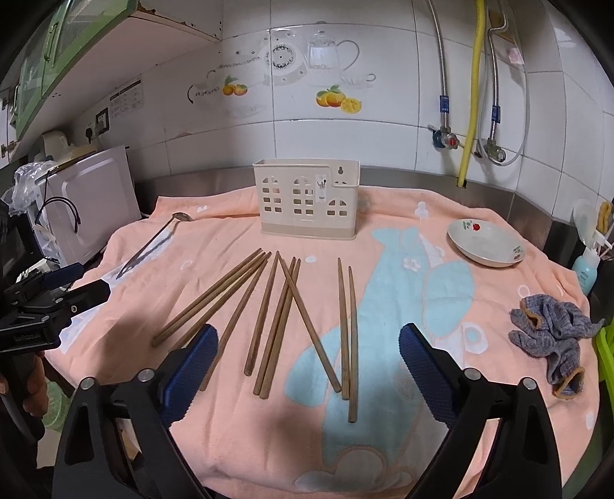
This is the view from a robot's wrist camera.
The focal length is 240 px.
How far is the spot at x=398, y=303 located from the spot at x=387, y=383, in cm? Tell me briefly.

The Euclidean distance from the spot at x=398, y=303 to the spot at x=387, y=383 measures 12.2 centimetres.

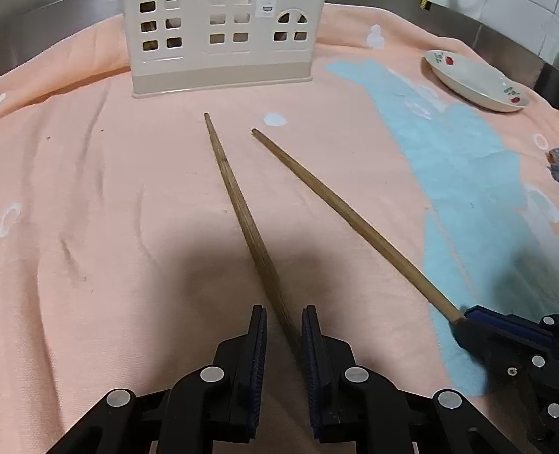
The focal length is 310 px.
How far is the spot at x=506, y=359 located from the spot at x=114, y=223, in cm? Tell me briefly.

The Euclidean distance from the spot at x=506, y=359 to the spot at x=114, y=223 measures 21.5 centimetres.

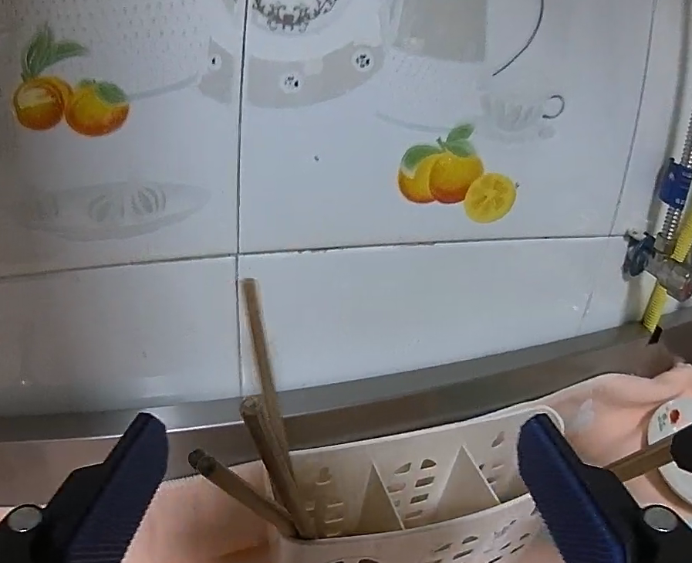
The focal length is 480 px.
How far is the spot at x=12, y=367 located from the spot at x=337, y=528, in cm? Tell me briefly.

The Euclidean distance from the spot at x=12, y=367 to the spot at x=337, y=528 measures 24.1 centimetres.

